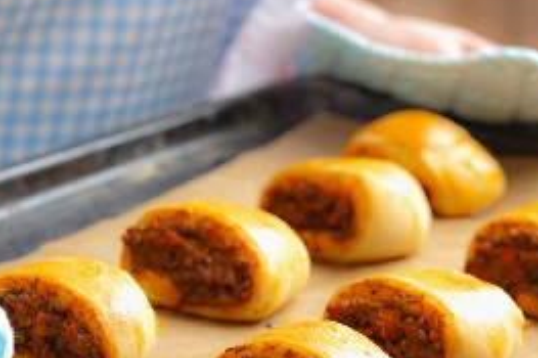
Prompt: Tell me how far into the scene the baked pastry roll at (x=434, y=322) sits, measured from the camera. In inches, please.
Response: about 36.9 inches

